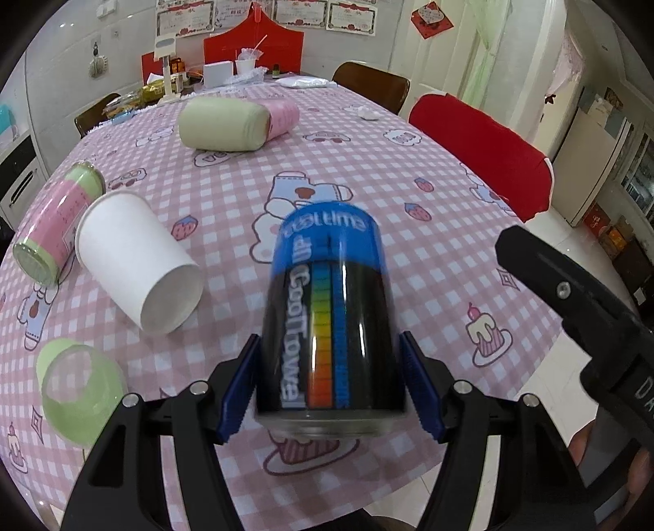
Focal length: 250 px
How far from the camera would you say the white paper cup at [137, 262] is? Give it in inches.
4.1

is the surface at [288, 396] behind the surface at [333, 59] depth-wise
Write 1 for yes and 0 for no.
0

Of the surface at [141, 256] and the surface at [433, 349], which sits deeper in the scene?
surface at [433, 349]

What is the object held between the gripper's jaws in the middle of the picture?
It is a black can with a blue top and a rainbow-coloured stripe.

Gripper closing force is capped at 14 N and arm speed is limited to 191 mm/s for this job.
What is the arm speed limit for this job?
191 mm/s

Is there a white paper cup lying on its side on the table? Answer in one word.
Yes

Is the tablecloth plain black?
No, it's pink and white checked.

